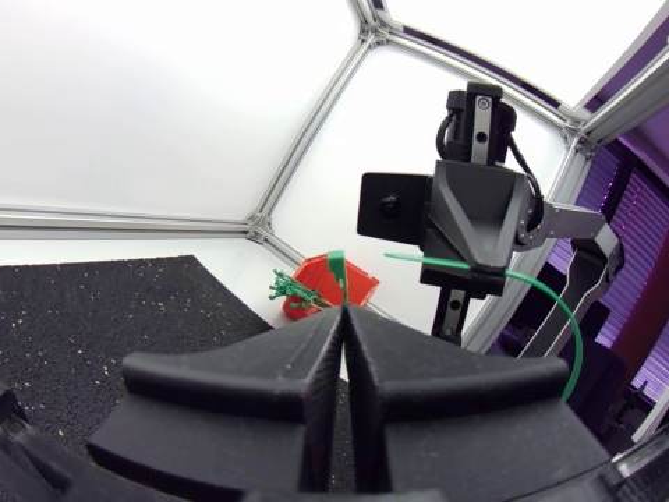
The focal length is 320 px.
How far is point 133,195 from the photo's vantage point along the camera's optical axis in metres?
0.533

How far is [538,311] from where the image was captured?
5.431 ft

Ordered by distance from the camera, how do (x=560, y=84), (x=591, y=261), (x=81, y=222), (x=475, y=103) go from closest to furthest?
(x=475, y=103) → (x=591, y=261) → (x=81, y=222) → (x=560, y=84)

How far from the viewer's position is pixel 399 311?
86.8cm

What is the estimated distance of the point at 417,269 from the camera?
33.25 inches

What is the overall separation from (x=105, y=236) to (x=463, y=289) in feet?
1.886

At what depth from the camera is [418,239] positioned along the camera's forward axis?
201mm

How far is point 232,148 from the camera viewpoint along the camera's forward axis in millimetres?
715

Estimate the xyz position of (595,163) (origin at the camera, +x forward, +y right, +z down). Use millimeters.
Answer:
(1915, 2201, -687)

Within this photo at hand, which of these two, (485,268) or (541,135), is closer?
(485,268)

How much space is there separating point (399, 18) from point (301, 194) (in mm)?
612

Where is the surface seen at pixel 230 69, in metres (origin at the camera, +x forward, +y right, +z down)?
(0.552, -0.219, -0.372)

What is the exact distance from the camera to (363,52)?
0.831m

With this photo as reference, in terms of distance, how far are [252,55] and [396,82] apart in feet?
1.475

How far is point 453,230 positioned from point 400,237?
85mm

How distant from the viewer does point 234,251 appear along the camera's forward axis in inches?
31.04

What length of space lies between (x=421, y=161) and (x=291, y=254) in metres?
0.460

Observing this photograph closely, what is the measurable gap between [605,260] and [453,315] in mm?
349

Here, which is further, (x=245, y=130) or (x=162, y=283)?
(x=245, y=130)

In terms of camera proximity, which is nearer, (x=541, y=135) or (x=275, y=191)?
(x=541, y=135)

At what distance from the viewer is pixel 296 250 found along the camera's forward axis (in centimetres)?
95.3

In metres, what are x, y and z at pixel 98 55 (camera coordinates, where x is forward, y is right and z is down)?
(0.299, -0.354, -0.278)

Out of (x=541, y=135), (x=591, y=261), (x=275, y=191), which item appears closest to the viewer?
(x=591, y=261)
